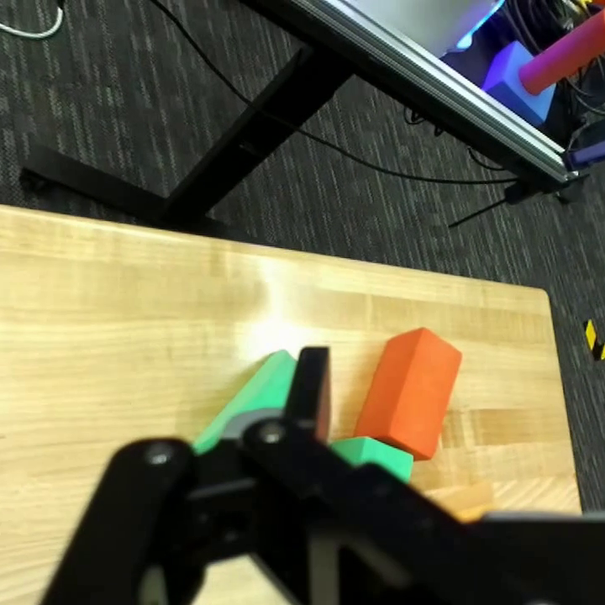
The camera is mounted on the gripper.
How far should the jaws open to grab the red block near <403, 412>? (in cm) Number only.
4.9
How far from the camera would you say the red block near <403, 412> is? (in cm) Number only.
36.4
